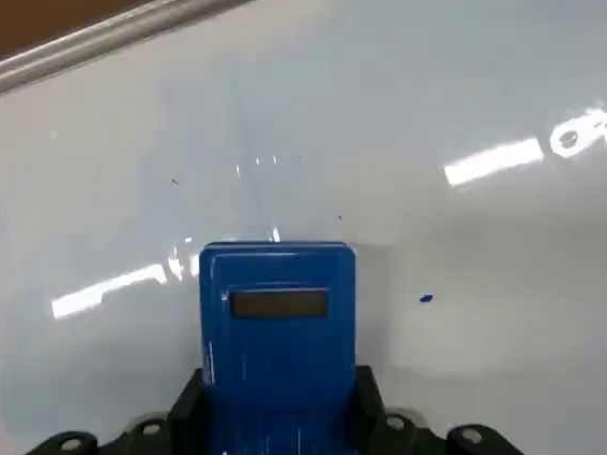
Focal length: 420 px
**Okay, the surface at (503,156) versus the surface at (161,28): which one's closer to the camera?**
The surface at (503,156)

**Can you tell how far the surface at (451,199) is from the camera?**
165 mm

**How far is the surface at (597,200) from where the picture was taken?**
155 mm

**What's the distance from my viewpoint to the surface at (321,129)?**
176 mm

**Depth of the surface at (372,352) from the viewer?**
166 mm

